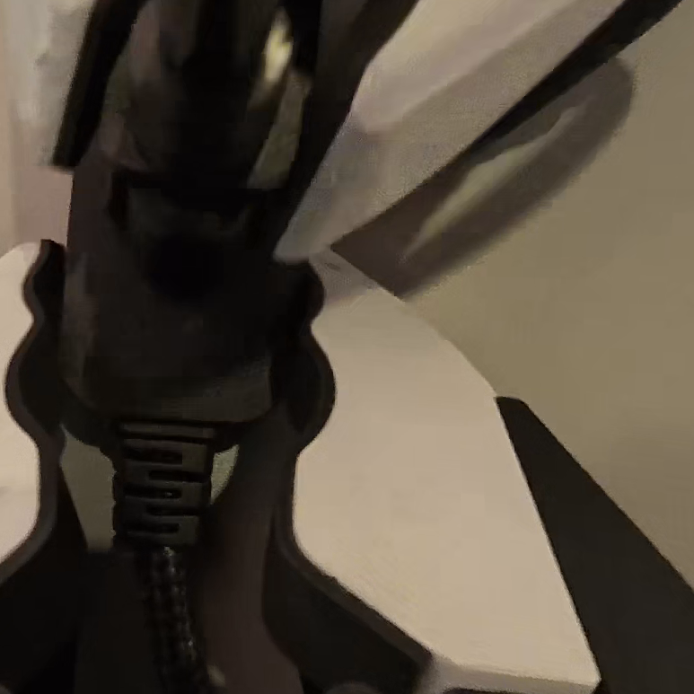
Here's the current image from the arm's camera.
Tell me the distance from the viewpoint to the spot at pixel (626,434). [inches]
approx. 6.2 inches

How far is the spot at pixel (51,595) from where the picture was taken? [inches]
approx. 2.7 inches

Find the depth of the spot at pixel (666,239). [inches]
approx. 6.5 inches

